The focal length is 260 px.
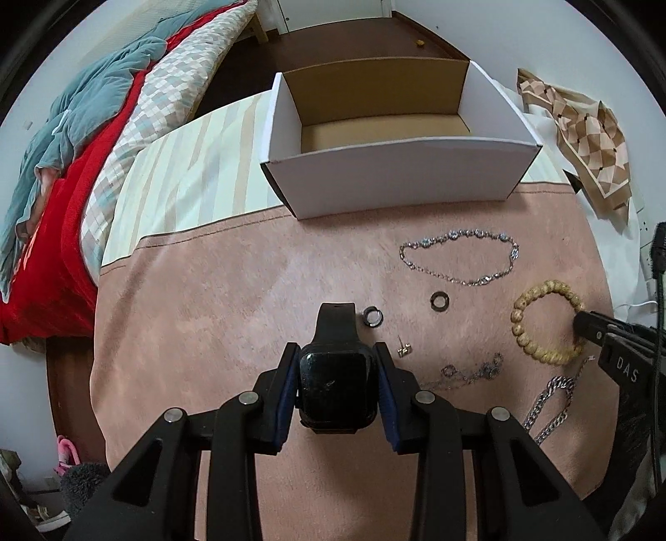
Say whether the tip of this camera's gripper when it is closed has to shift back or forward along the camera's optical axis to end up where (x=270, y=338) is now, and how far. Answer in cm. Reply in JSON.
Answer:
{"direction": "forward", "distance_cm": 4.3}

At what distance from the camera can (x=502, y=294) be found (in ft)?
0.51

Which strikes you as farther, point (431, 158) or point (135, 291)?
point (135, 291)

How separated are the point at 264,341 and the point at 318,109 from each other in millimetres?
214

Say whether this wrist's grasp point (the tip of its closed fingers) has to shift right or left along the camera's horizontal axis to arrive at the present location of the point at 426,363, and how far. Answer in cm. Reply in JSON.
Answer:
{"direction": "right", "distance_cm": 6.0}

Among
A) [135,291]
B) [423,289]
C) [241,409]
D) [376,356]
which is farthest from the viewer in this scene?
[135,291]

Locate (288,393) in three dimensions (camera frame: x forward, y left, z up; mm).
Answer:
(89, 18, -42)

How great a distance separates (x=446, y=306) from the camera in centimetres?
15.9

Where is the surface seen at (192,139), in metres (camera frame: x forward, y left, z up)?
(0.262, 0.191, 0.191)

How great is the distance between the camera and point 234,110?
0.868 ft

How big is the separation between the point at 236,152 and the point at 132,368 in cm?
24.5

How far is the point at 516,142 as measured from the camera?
0.358 feet

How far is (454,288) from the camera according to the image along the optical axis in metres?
0.16

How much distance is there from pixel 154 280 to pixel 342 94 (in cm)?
25.0

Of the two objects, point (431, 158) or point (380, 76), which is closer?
point (431, 158)

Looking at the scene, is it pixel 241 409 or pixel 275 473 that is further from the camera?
pixel 275 473

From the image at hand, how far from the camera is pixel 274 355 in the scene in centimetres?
17.0

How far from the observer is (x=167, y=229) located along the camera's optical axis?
212 mm

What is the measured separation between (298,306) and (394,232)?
0.286 feet

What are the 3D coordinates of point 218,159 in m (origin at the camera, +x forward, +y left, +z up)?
(0.227, 0.123, 0.129)

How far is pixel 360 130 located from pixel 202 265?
0.19 meters

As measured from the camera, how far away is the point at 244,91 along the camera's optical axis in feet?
3.31

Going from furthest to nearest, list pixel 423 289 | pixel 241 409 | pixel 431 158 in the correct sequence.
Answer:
pixel 423 289, pixel 431 158, pixel 241 409

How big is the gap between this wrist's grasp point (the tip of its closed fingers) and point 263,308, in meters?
0.07

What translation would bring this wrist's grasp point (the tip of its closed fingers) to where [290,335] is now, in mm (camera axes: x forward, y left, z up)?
(41, 31, -2)

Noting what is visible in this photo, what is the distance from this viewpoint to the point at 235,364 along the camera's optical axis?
6.75 inches

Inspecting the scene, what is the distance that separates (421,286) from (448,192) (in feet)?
0.24
